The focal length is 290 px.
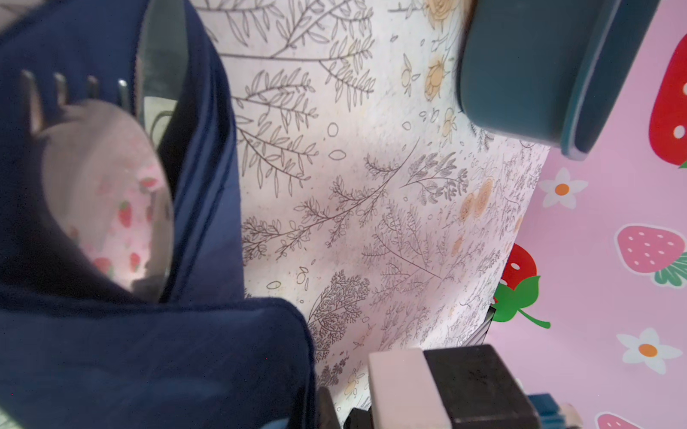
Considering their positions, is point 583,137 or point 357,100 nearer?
point 357,100

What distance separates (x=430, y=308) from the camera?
12.07 inches

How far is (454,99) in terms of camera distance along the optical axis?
204 mm

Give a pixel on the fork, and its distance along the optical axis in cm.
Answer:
[61, 96], 5.8 cm

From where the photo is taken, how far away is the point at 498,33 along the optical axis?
0.171 m

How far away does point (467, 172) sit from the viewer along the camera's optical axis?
0.263m

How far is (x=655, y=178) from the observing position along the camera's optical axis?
0.461m

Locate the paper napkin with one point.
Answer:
(114, 368)

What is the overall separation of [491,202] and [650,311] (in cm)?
34.9

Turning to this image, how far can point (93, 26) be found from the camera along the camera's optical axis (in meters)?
0.061

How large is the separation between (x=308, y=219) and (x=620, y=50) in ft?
0.925

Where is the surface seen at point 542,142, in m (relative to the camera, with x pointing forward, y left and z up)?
(0.185, -0.115, 0.038)

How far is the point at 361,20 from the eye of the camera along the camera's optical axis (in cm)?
12.4

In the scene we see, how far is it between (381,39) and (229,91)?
8.1cm

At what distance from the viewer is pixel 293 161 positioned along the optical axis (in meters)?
0.118

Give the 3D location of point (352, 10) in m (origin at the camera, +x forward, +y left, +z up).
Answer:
(0.119, -0.002, 0.074)

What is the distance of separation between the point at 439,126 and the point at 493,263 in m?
0.331

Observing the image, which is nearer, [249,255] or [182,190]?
[182,190]

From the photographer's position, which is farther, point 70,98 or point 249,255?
point 249,255

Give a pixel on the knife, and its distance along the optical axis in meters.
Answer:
(161,42), 0.071 meters

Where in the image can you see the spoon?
(92, 167)
